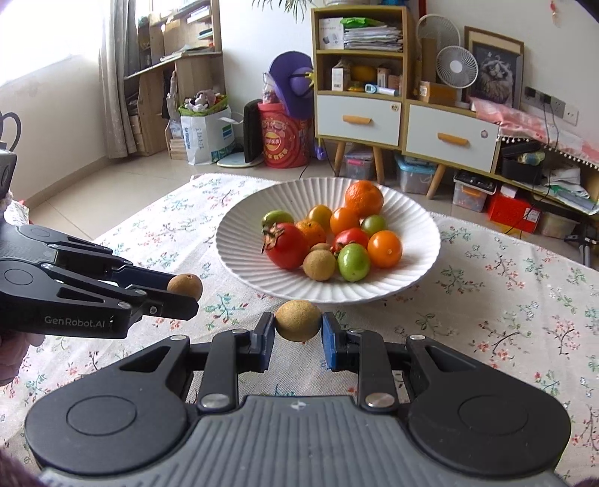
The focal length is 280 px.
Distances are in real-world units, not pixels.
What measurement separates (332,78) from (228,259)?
106.4 cm

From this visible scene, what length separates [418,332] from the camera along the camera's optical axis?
19.9 centimetres

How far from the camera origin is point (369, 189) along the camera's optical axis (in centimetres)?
26.9

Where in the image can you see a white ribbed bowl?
[398, 278]

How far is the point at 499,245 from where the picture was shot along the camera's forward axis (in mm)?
277

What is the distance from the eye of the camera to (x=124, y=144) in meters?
1.751

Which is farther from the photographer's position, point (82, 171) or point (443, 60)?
point (82, 171)

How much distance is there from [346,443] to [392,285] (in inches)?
5.78

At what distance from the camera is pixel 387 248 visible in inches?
8.23

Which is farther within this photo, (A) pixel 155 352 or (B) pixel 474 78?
(B) pixel 474 78

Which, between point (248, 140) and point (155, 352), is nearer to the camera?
point (155, 352)

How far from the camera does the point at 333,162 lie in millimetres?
1245

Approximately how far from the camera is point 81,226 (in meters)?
1.048

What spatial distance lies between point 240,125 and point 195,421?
1.684 metres

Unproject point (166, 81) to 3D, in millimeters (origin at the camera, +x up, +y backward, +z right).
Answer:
(1094, -1366, -822)

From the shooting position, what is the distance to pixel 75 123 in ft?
4.749

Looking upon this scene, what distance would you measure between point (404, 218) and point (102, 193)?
67.19 inches

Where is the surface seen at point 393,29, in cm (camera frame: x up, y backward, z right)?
(81.6, -71.7, 34.9)
